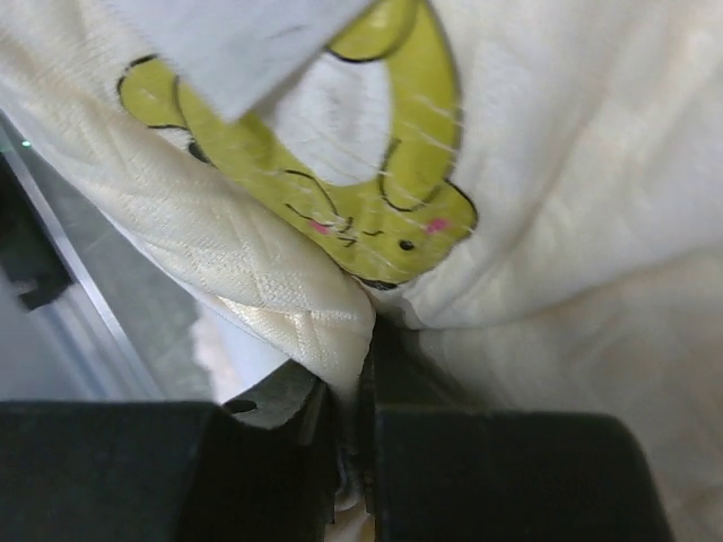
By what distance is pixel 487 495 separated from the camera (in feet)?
0.10

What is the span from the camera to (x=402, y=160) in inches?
3.70

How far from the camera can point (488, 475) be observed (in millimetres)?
30

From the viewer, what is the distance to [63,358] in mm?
333

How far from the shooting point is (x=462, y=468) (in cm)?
3.1

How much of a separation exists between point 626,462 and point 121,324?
0.30m

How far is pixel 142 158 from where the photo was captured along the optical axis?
10.9 cm

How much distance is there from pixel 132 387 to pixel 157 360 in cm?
4.6

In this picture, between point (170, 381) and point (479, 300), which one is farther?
point (170, 381)

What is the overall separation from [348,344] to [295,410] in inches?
1.55

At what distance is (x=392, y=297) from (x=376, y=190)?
3.3cm

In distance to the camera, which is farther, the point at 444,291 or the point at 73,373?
the point at 73,373

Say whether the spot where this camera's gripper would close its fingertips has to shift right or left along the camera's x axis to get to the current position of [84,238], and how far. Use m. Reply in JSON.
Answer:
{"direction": "left", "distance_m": 0.168}

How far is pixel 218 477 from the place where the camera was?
1.39 inches

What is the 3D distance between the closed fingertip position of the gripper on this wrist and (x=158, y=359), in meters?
0.18

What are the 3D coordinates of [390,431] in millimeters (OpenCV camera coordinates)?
(1, 12, 33)

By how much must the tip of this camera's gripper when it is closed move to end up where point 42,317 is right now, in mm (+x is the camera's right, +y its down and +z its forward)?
(-240, 18, 179)

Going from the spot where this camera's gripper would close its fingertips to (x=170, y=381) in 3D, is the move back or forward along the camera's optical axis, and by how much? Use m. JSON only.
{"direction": "forward", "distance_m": 0.123}

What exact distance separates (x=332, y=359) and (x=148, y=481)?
71 mm

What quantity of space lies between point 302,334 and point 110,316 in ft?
0.76

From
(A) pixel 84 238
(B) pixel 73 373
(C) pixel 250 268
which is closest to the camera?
(C) pixel 250 268

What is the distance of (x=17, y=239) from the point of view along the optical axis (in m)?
0.29

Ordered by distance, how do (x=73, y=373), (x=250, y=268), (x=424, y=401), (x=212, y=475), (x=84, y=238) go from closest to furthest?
(x=212, y=475) → (x=424, y=401) → (x=250, y=268) → (x=84, y=238) → (x=73, y=373)

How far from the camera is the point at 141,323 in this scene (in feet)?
0.88

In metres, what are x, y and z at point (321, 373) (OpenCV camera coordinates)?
(-0.010, 0.022, 0.094)

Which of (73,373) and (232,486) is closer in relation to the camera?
(232,486)

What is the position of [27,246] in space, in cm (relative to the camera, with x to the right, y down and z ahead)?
(-22.2, -1.4, 28.4)
